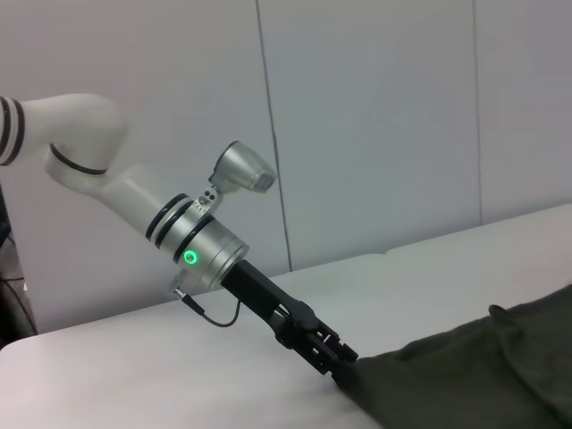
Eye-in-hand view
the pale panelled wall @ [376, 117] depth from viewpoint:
35.3 inches.
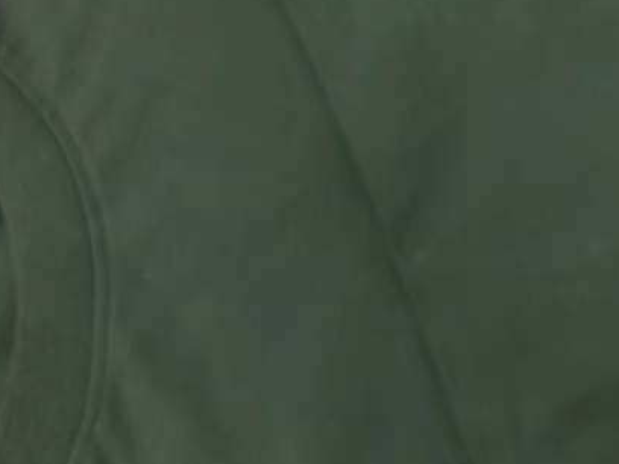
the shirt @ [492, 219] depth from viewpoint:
8.9 inches.
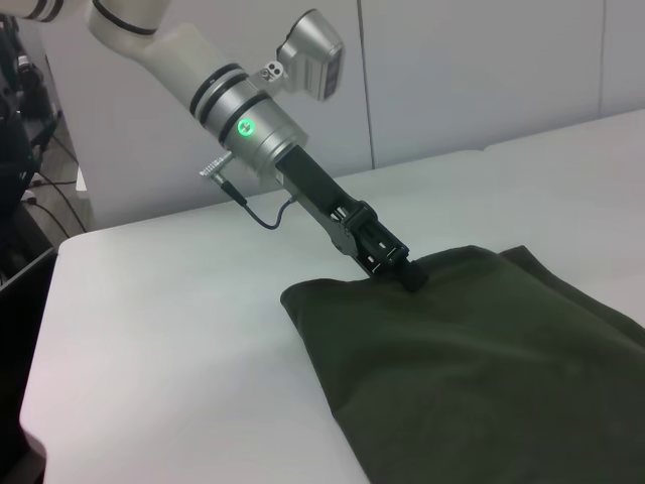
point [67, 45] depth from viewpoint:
28.8 inches.
